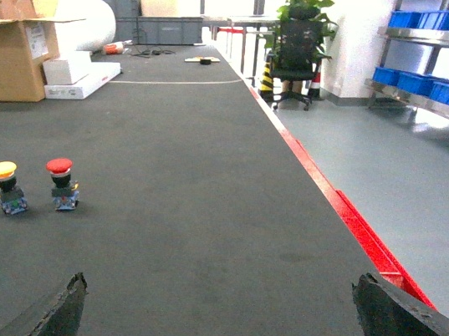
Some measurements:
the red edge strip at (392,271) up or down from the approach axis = Down
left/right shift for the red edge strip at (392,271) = Right by 253 mm
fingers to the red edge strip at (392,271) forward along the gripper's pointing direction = 261 mm
